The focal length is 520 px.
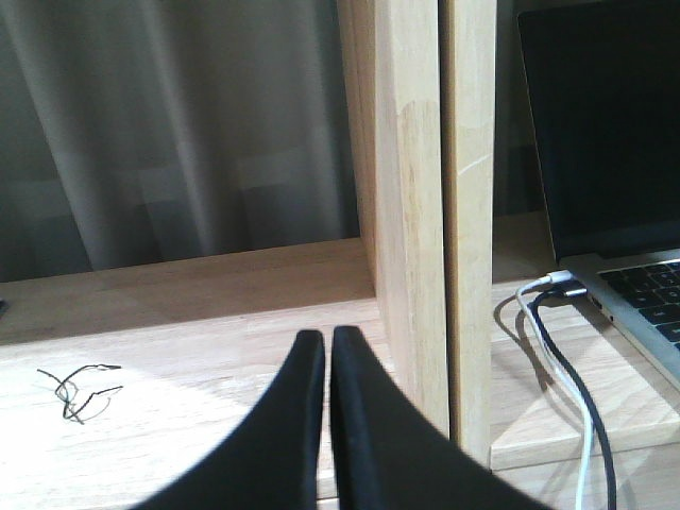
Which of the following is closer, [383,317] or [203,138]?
[383,317]

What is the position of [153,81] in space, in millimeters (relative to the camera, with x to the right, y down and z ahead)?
(-181, -160, 550)

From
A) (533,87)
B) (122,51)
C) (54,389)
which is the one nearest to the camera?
(54,389)

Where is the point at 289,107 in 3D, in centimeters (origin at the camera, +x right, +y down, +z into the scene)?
(-4.1, -13.8, 57.1)

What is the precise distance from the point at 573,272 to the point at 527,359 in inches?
4.27

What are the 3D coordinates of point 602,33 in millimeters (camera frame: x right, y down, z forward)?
(234, -172, 452)

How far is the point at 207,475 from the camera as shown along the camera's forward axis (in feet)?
0.216

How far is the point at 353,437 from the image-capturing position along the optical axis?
7.6 centimetres

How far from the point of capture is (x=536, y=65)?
1.501 feet

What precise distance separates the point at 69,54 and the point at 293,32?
22.5 cm

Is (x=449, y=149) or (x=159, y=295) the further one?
(x=159, y=295)

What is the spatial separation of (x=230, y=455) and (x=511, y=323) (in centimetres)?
35.4

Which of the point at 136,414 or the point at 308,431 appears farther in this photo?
the point at 136,414

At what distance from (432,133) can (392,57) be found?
0.034 metres

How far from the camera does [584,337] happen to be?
36.2 centimetres

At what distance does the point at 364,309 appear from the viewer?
42.1 cm

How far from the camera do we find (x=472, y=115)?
21.5 centimetres

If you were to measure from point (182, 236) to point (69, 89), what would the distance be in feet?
0.631

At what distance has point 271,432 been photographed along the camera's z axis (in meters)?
0.076

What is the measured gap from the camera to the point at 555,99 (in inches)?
17.92

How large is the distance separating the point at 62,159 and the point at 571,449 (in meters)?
0.543

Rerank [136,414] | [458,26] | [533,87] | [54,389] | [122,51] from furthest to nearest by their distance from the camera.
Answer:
1. [122,51]
2. [533,87]
3. [54,389]
4. [136,414]
5. [458,26]

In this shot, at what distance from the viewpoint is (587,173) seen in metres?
0.451
